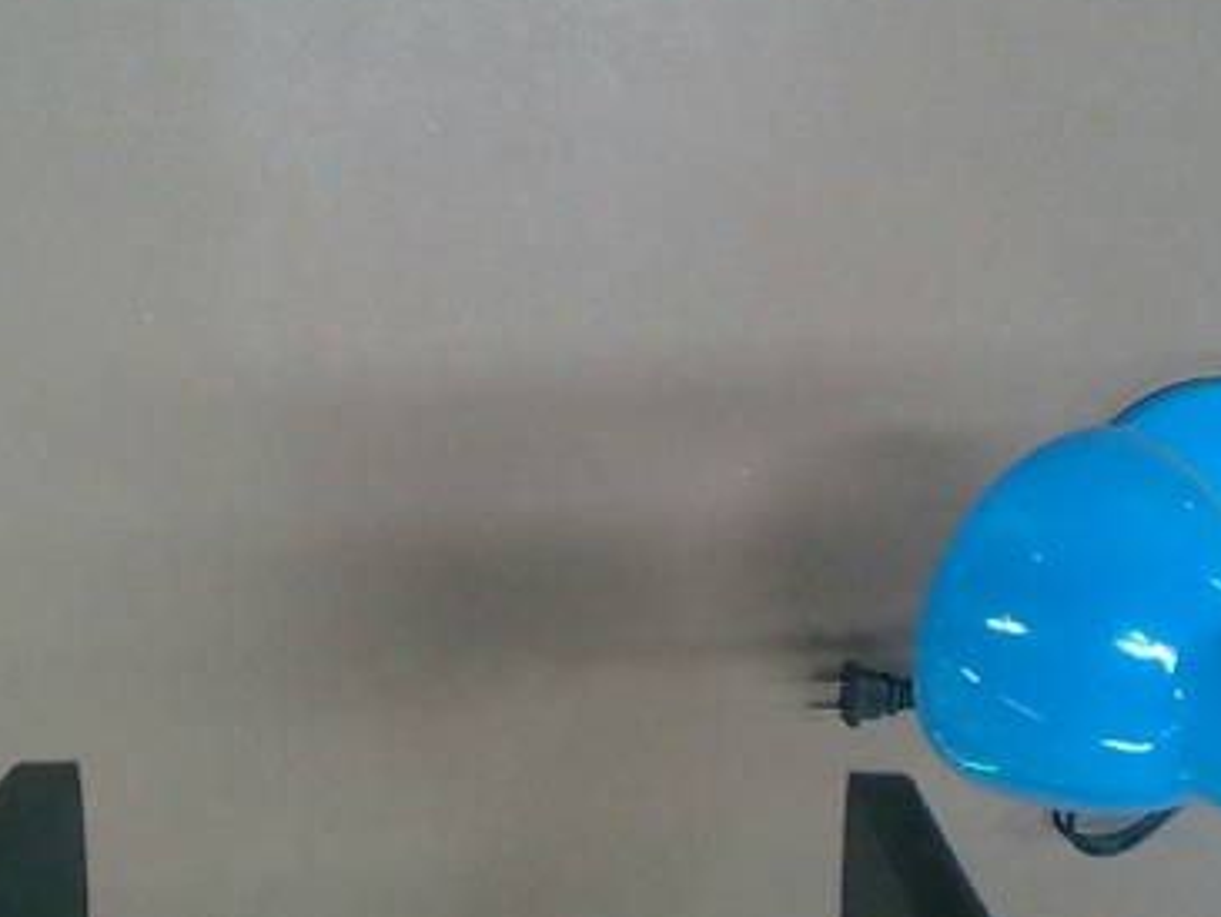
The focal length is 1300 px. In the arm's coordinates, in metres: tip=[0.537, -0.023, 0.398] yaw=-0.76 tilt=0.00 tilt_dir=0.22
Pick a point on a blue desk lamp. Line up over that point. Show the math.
Blue desk lamp: at (1132, 650)
Going straight down, the gripper lands at: (528, 362)
Error right in the picture ≈ 0.160 m
Error up in the picture ≈ -0.045 m
Picture right, in the arm's axes = (cos(yaw), sin(yaw)) = (cos(-0.76), sin(-0.76)) = (0.725, -0.689)
Picture up, in the arm's axes = (-sin(yaw), cos(yaw)) = (0.689, 0.725)
Move = error right · picture right + error up · picture up = 0.160 · (0.725, -0.689) + (-0.045) · (0.689, 0.725) = (0.085, -0.143) m
Goal = tip + move = (0.537, -0.023) + (0.085, -0.143) = (0.622, -0.166) m
Distance to move = √(0.085² + (-0.143)²) = 0.166 m
Lined up before the move (within 0.02 m)? 0.166 ≥ 0.02, so no
